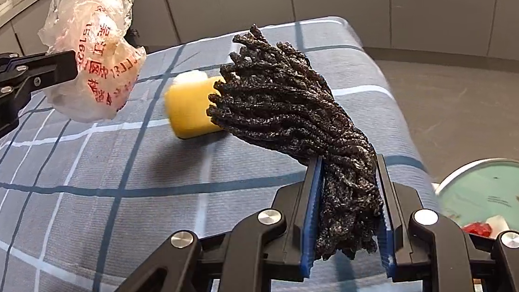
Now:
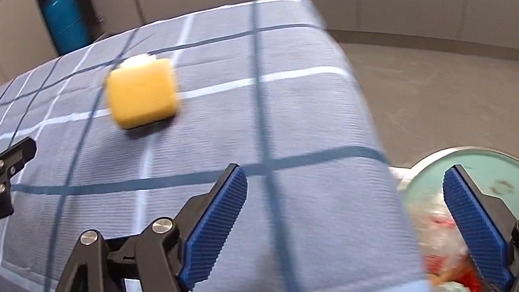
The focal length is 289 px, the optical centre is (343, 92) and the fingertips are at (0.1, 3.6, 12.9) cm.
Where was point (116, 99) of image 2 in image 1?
[175, 111]
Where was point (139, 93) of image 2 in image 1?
[198, 106]
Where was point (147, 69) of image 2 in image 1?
[205, 85]
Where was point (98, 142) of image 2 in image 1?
[153, 150]
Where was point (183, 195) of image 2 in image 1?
[245, 198]
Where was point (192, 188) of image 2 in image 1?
[253, 191]
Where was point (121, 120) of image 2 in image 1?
[181, 130]
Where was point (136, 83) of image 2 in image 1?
[195, 98]
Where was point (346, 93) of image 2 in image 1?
[389, 109]
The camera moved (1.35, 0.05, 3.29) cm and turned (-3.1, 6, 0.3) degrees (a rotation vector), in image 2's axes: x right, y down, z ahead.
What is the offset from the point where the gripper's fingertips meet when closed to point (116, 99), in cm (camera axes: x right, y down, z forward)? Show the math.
Match in image 1: (175, 111)
Lens distortion: too large to triangulate
Depth ≈ 19.6 cm
Right of the camera ≈ -20.0 cm
Down from the camera ≈ 0.6 cm
From the fingertips = (right, down, depth) - fingertips = (-20.0, 0.6, 19.6) - (0.1, 3.6, 12.9) = (-20.1, -3.0, 6.7) cm
Between the fingers? no
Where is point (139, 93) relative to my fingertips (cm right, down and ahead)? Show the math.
Match in image 1: (198, 106)
Lens distortion: too large to triangulate
Depth ≈ 20.8 cm
Right of the camera ≈ -18.0 cm
Down from the camera ≈ 0.1 cm
From the fingertips = (right, down, depth) - fingertips = (-18.0, 0.1, 20.8) - (0.1, 3.6, 12.9) = (-18.1, -3.5, 7.9) cm
Between the fingers? no
